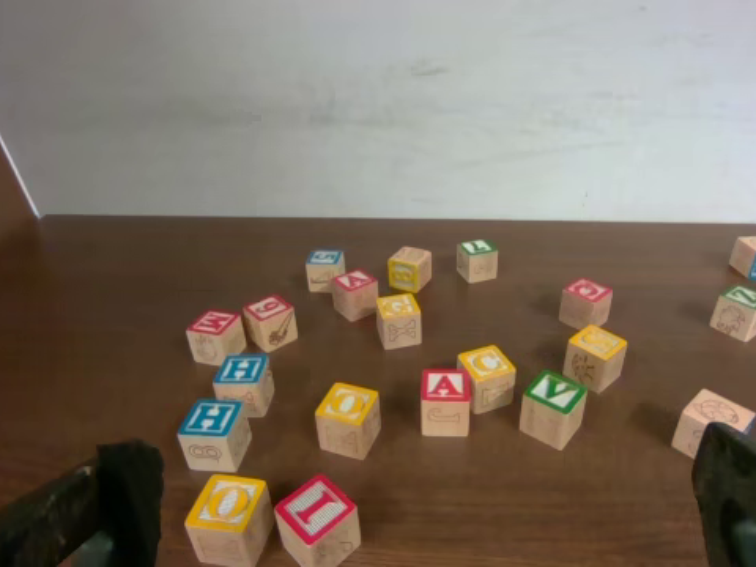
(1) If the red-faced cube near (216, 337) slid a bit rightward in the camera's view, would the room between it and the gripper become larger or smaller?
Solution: smaller
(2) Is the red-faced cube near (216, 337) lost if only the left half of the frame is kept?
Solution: no
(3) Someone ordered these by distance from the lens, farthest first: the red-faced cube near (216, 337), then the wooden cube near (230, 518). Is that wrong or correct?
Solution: correct
